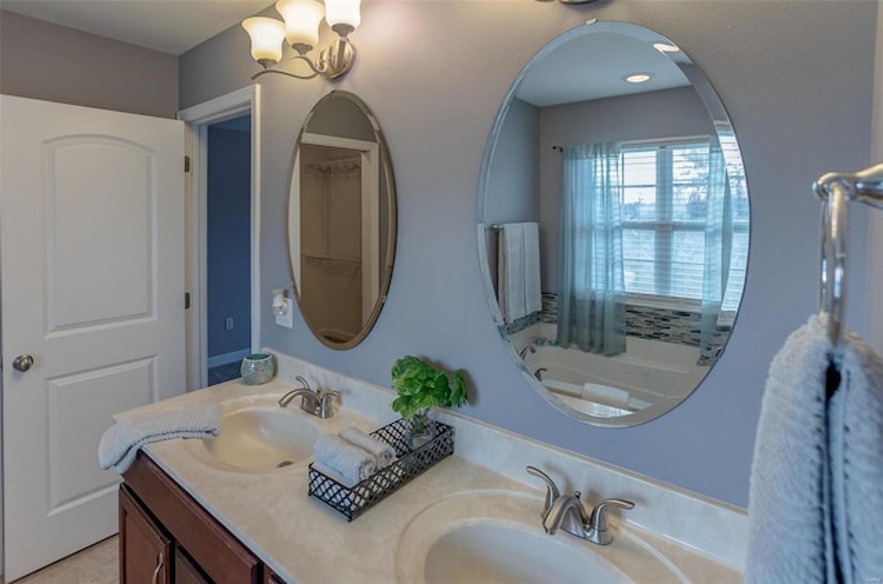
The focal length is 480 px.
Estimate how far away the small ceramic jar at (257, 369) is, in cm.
184.7
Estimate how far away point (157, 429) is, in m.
1.378
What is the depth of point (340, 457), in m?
1.076
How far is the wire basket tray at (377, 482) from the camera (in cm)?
112.8
